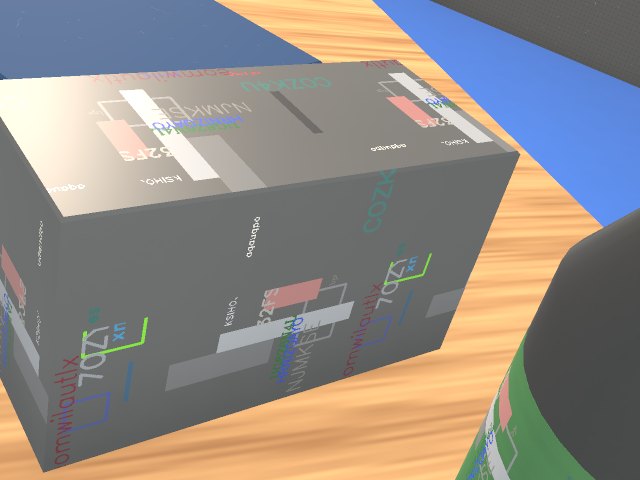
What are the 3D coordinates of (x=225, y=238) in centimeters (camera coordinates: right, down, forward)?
(-2.2, 0.0, 19.9)

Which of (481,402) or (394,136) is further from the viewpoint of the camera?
(481,402)

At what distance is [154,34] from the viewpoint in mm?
324

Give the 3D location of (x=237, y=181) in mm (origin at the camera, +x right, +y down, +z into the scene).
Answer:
(-19, -13, 197)

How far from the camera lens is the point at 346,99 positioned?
24.7 centimetres

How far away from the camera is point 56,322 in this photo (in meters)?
0.185

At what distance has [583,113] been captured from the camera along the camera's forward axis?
249.9cm

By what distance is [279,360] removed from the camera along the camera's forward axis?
9.44 inches

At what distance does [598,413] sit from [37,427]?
0.141 metres

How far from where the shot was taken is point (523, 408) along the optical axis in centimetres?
13.9

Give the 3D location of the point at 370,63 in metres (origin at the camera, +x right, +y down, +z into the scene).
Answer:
(0.016, -0.056, 0.273)

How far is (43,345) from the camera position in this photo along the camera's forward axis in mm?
194

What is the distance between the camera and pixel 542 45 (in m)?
2.905

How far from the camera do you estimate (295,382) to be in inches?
9.87

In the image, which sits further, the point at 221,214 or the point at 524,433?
the point at 221,214

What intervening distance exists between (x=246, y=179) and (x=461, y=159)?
0.066m

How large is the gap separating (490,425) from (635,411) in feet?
0.129

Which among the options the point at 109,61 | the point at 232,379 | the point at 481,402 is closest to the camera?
the point at 232,379

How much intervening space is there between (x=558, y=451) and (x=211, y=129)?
0.121m

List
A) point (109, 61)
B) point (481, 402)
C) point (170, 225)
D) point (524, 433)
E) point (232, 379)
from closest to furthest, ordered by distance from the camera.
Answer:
1. point (524, 433)
2. point (170, 225)
3. point (232, 379)
4. point (481, 402)
5. point (109, 61)

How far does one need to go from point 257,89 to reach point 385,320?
78mm

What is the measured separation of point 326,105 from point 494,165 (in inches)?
1.98
